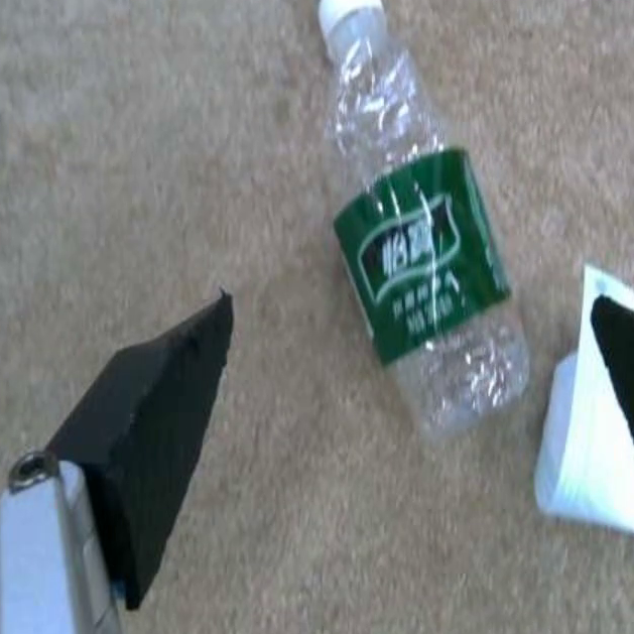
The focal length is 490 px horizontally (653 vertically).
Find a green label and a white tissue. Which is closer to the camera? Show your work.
Green label: pixel (417, 244), depth ≈ 19.7 cm
White tissue: pixel (592, 476), depth ≈ 23.1 cm
Compare the depths: 19.7 < 23.1
Closer to the camera: green label
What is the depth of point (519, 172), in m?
0.287
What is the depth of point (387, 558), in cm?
22.1
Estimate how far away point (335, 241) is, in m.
0.246
